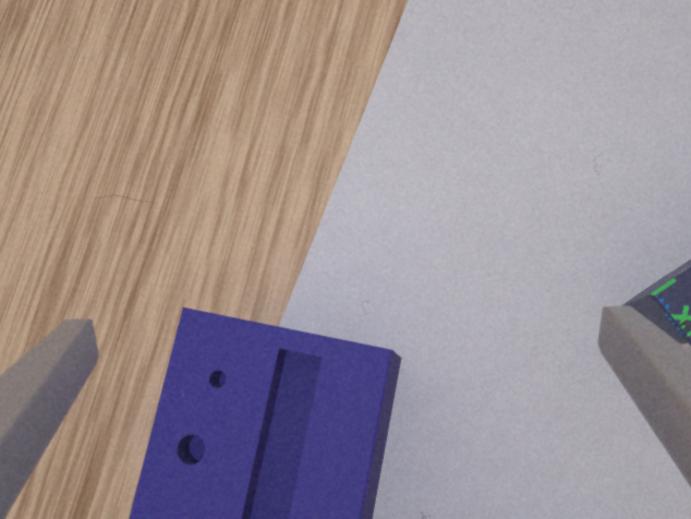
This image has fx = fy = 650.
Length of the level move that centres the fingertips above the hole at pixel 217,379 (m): 0.04 m
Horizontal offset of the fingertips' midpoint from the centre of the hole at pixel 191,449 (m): 0.05 m
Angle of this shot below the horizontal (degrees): 77 degrees
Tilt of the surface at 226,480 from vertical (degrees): 90 degrees
